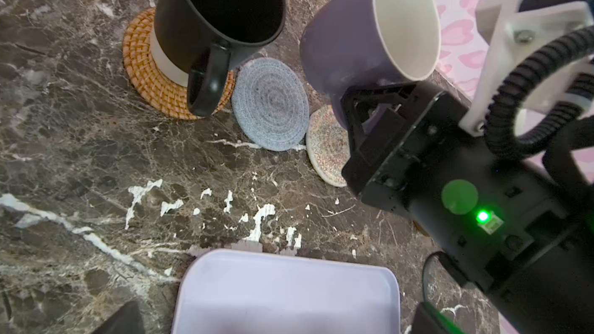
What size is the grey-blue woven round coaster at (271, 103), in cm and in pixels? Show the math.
Actual size ≈ 10.7 cm
Opposite edges: (261, 147), (282, 62)
Size in pixels = √((282 - 261)² + (147 - 62)²) = 88 px
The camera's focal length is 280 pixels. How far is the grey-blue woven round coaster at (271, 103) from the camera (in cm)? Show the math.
Depth = focal length · actual size / size in pixels = 280 · 10.7 / 88 = 34.0 cm
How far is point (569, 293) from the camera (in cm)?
9.5
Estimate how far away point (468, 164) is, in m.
0.132
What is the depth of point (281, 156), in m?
0.330
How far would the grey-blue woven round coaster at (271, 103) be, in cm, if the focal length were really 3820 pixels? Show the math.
Depth = focal length · actual size / size in pixels = 3820 · 10.7 / 88 = 464.5 cm
